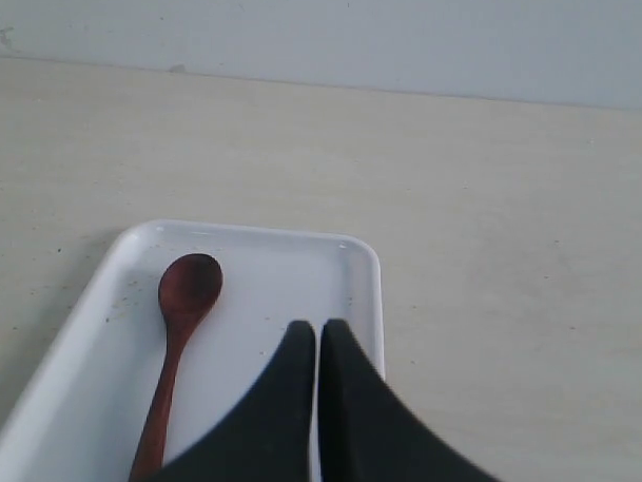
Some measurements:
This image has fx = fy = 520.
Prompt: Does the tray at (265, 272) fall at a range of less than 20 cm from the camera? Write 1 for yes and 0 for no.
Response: 0

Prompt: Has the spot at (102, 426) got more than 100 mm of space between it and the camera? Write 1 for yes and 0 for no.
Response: 1

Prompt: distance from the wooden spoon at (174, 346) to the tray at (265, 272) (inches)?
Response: I get 3.8 in.

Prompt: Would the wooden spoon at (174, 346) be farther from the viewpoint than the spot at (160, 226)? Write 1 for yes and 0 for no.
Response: 0

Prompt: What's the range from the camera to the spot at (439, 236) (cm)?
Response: The depth is 44.4 cm.

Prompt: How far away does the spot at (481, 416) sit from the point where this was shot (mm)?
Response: That's 310 mm.

